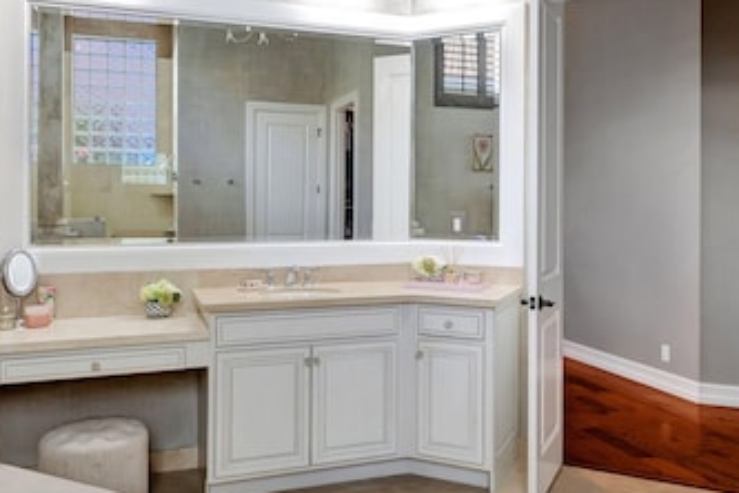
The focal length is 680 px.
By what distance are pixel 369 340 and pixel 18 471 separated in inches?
61.0

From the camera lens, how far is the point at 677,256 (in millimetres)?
4658

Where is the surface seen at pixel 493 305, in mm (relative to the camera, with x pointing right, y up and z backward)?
(563, -255, -3087)

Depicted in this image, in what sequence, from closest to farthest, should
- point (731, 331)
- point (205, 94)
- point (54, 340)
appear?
point (54, 340), point (205, 94), point (731, 331)

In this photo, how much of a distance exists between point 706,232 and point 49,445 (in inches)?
157

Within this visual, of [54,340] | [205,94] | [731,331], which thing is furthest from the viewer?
[731,331]

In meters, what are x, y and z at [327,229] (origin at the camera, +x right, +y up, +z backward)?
(-0.23, 0.10, -3.68)

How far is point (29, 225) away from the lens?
124 inches

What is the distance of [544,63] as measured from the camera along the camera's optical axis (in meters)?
2.95

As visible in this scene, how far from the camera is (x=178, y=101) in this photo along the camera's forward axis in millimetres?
3366

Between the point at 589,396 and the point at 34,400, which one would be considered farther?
the point at 589,396

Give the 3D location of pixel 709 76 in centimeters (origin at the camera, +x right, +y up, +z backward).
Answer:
(227, 114, -442)

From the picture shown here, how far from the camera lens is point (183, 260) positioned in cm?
340

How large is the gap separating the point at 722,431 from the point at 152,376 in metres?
3.22

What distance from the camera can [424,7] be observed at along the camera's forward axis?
3690 mm

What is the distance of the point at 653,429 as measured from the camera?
13.4 feet

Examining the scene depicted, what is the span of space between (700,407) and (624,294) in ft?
3.15

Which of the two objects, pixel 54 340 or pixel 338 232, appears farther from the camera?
pixel 338 232

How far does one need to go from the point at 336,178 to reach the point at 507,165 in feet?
3.01

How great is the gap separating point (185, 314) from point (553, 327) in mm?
1784

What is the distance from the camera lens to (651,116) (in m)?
4.77

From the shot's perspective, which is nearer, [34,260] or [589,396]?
[34,260]

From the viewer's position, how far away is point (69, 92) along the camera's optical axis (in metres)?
3.17
